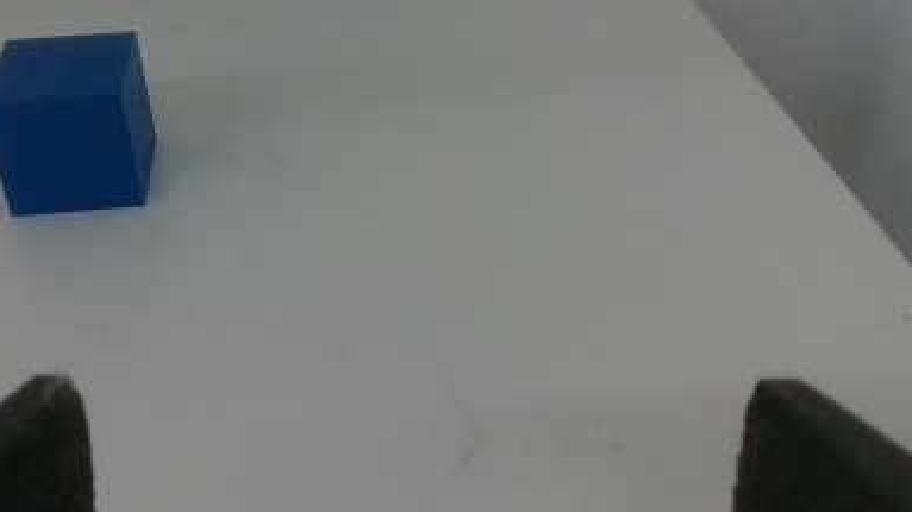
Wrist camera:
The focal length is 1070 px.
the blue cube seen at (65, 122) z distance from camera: 39.1 centimeters.
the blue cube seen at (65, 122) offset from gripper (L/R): Left: 11.3 centimeters.
